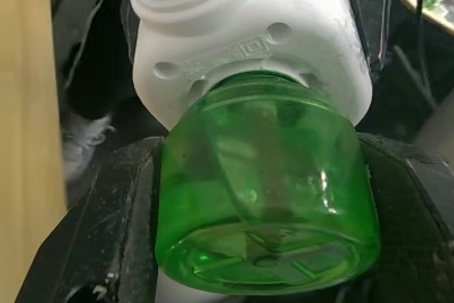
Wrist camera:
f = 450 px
Width-wise, the green bottle comes in at 3.8 cm.
Measured from the camera, the green bottle is 7.3 cm away.
